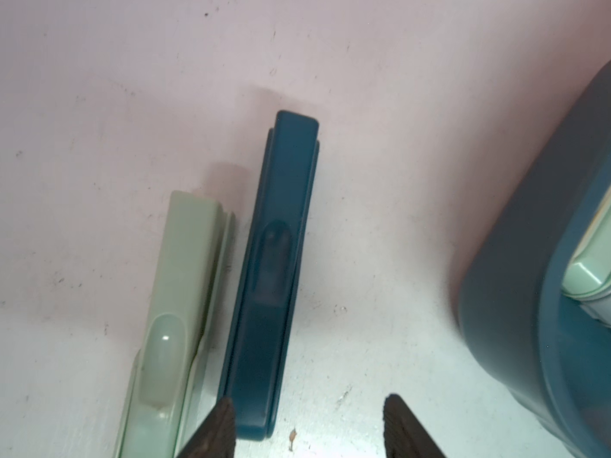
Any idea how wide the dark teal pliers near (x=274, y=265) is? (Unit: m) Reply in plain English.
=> 0.026 m or so.
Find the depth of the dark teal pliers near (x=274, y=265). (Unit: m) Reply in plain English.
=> I'd estimate 0.129 m.
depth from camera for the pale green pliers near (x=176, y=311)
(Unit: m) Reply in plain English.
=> That's 0.118 m.
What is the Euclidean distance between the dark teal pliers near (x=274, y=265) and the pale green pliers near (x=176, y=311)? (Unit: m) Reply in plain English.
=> 0.044 m or so.
